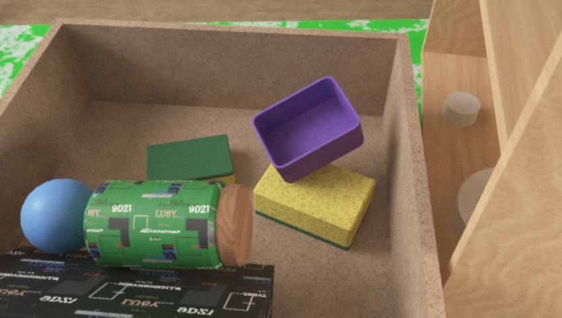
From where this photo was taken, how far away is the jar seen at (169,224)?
14.4 inches.
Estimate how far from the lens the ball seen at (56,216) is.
15.9 inches.
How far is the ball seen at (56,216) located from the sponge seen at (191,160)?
6.7 inches.
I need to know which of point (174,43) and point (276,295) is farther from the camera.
Point (174,43).
